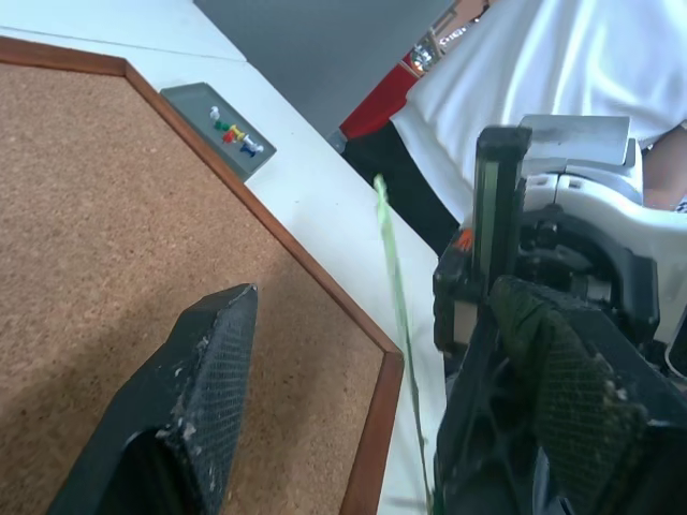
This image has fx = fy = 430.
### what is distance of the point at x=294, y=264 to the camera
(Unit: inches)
11.2 inches from the camera.

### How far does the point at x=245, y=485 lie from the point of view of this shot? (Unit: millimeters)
Depth: 154 millimeters.

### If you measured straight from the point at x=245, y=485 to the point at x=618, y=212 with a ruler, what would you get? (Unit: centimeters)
~15.8 centimeters

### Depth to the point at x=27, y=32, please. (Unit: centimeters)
Estimated at 25.2 centimeters.

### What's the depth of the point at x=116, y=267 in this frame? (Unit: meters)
Depth: 0.173 meters.

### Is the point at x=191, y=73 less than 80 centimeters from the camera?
yes

